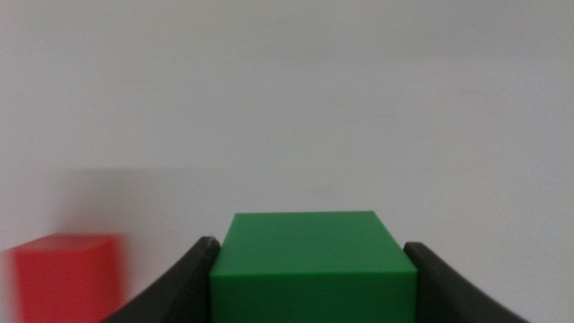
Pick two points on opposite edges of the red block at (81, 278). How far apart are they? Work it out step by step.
Real size ≈ 6.6 cm
Endpoints: (15, 278), (122, 278)
Size in pixels = 122 − 15 = 107 px
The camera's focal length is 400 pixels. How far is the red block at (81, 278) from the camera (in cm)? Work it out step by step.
Depth = focal length × real size ÷ size in pixels = 400 × 6.6 ÷ 107 = 24.7 cm
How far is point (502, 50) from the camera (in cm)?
29.2
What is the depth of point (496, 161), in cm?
29.3
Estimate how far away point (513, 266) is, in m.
0.294
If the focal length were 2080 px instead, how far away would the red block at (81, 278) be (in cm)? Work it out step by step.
Depth = focal length × real size ÷ size in pixels = 2080 × 6.6 ÷ 107 = 128.3 cm
